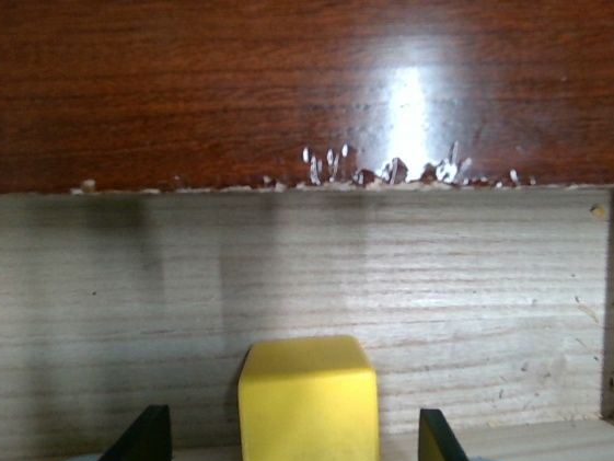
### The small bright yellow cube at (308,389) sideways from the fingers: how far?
That's 0.4 centimeters to the right.

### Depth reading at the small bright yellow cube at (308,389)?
Looks like 15.2 centimeters.

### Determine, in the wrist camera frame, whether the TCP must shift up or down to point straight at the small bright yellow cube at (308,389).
The gripper should go up.

